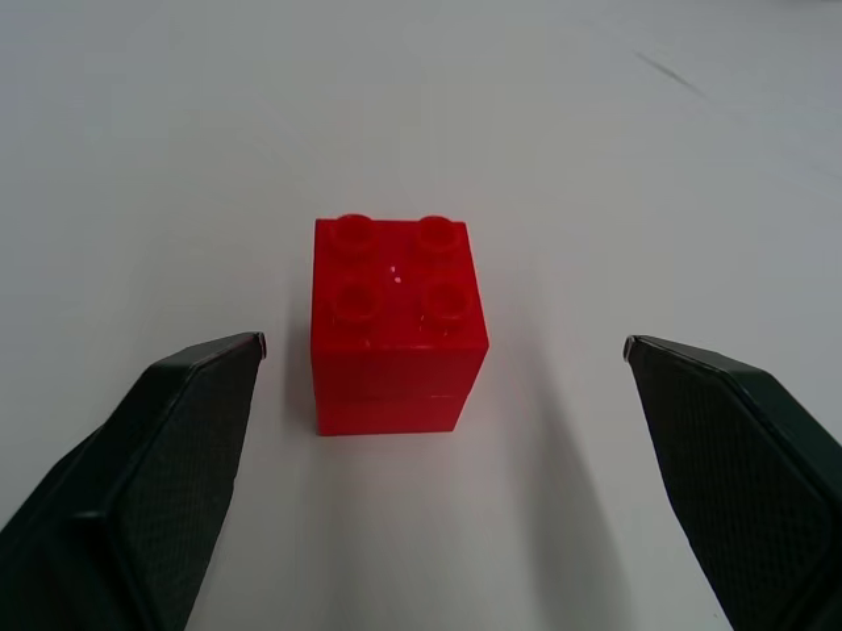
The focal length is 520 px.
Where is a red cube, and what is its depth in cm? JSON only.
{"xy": [399, 338], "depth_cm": 9.2}
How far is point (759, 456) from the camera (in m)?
0.063
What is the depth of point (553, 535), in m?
0.110
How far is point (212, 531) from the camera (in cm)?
7.5
